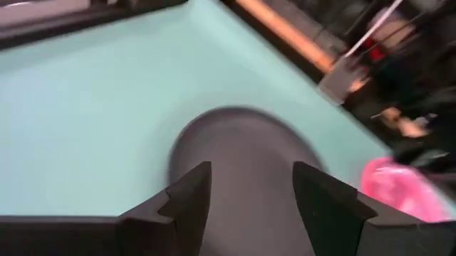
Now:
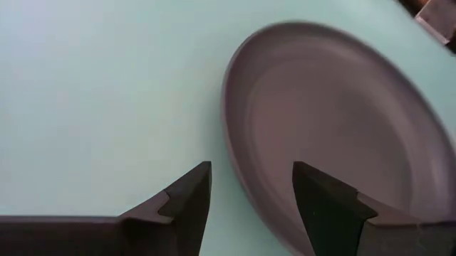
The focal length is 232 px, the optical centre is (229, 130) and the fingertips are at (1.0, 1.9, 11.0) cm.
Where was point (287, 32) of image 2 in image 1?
[222, 114]
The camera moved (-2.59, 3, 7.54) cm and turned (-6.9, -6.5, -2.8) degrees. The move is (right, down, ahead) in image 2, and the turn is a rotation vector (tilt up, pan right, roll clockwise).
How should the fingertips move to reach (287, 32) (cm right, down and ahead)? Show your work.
Match in image 1: (222, 114)
Lens distortion: small
Corrected for the turn = (222, 114) rotated by (6.9, 6.5, 2.8) degrees = (250, 86)
Shift in y = 86 − 32 = 54 px
Pixels from centre = 86 − 130 = -44 px
Depth = (focal length × move down − pixels from centre × move ahead) ÷ shift = (232 × 3 − (-44) × 7.54) ÷ 54 = (696 − (-331.76)) ÷ 54 = 1027.76 ÷ 54 = 19.0 cm
Right of the camera = (x − centre x) × depth ÷ focal length = (287 − 229) × 19.0 ÷ 232 = 4.8 cm
Down from the camera = (y − centre y) × depth ÷ focal length = (32 − 130) × 19.0 ÷ 232 = -8.0 cm
Offset = (right, down, depth) − fingertips = (4.8, -8.0, 19.0) − (1.0, 1.9, 11.0) = (3.8, -9.9, 8.0) cm
Would closing now pinch that exact spot? no
